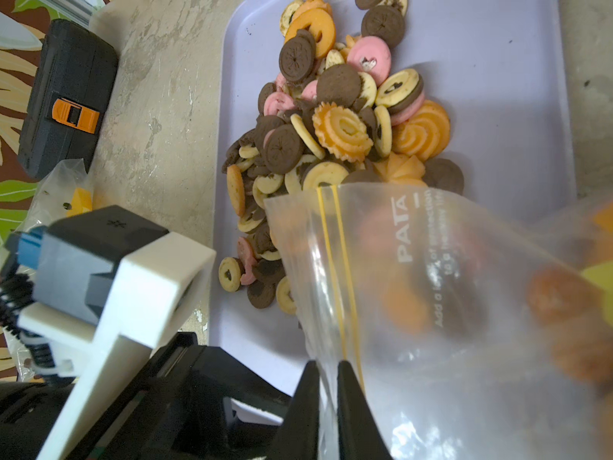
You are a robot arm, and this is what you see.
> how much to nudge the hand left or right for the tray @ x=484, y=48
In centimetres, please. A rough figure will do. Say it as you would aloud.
ten centimetres right
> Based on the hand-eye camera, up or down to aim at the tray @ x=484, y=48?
up
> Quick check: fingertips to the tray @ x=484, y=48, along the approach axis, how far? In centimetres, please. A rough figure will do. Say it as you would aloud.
thirteen centimetres
